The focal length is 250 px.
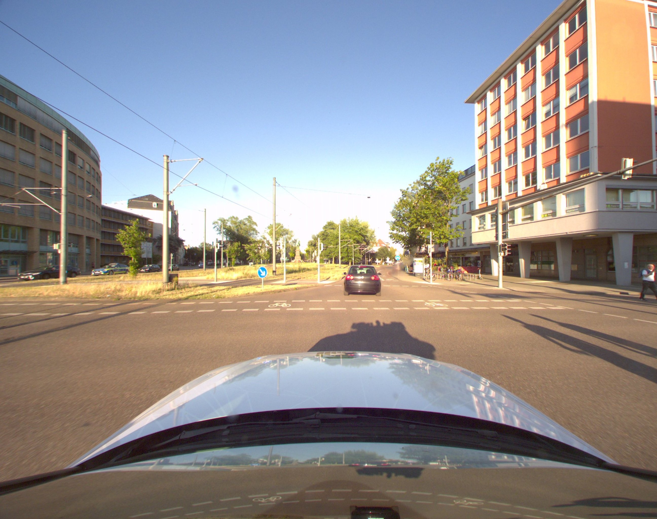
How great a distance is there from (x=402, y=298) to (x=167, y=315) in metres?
8.42

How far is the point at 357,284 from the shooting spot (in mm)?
10708

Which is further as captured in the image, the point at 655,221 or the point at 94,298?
the point at 655,221

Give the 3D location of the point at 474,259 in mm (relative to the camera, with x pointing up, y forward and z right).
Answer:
(-312, 40175, 23025)

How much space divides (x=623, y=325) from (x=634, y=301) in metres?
7.12

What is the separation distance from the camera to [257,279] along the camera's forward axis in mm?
22171

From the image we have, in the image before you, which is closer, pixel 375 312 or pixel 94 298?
pixel 375 312

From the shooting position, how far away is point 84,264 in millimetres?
46379

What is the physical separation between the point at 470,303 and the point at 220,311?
29.3 ft

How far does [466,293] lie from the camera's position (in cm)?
1293

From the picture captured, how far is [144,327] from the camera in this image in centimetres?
581

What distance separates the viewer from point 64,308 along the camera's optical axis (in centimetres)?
835

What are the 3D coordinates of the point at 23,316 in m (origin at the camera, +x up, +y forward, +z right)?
(-1.64, 6.96, -8.78)

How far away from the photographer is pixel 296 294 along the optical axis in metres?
11.5

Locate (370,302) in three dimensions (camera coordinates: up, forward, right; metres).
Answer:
(-1.67, 9.24, 1.42)

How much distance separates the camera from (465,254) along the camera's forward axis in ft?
142

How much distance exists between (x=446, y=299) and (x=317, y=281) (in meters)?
10.9

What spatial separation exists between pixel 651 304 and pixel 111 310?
19.9m

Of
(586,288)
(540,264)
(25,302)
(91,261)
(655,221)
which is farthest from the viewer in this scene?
(91,261)

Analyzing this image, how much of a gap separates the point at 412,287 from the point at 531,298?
6.21m

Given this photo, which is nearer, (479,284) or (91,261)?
(479,284)

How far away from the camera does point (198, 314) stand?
7197 millimetres

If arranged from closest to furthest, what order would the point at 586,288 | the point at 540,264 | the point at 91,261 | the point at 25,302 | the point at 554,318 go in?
the point at 554,318 → the point at 25,302 → the point at 586,288 → the point at 540,264 → the point at 91,261
